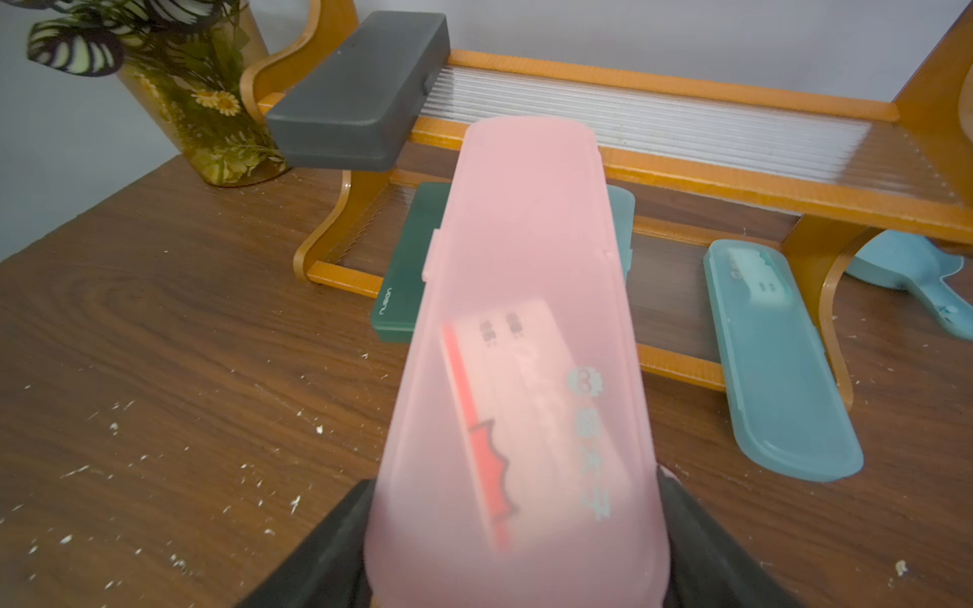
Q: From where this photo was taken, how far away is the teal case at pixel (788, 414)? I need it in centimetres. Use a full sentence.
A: Seen from the camera, the teal case at pixel (788, 414) lies at a depth of 24.4cm.
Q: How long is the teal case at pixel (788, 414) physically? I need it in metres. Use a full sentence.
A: Judging from the image, the teal case at pixel (788, 414) is about 0.220m long.
